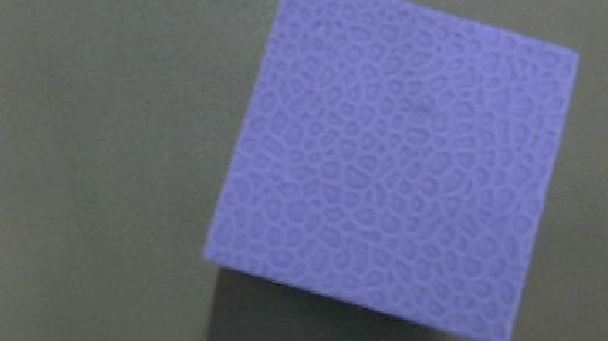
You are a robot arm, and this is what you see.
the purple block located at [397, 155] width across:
6.0 centimeters
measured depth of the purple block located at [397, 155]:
12.7 centimeters
